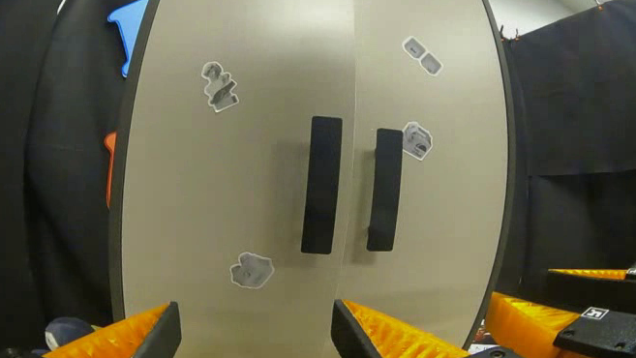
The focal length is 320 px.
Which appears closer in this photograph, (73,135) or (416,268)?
(416,268)

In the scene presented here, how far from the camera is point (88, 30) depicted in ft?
2.606

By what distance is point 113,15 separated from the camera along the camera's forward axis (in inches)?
33.13

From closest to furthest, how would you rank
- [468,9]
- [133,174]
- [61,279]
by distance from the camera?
[133,174] < [468,9] < [61,279]

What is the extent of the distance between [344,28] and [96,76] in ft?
3.058

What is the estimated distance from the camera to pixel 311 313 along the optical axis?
0.346 metres

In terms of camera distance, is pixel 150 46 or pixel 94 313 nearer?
pixel 150 46

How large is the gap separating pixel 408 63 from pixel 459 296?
383mm

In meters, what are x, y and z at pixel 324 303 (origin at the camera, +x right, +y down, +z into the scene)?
(0.013, 0.171, 0.349)

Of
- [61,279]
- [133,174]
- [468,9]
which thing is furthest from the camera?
[61,279]

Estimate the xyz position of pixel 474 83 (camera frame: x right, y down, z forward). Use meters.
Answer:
(0.245, -0.159, 0.409)

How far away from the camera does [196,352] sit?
31.7 cm

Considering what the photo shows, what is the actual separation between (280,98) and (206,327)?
0.327 metres

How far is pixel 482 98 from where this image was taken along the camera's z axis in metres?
0.411

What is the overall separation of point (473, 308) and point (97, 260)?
3.346 ft

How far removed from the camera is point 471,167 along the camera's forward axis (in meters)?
0.403

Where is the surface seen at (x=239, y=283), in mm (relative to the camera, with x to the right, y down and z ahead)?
(-86, 138, 330)

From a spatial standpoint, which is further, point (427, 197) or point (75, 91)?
point (75, 91)

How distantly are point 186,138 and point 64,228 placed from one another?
2.614ft

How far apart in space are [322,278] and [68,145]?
0.928 m

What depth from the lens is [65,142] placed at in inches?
29.23

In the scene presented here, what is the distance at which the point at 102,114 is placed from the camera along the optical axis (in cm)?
82.7

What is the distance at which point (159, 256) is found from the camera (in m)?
0.314
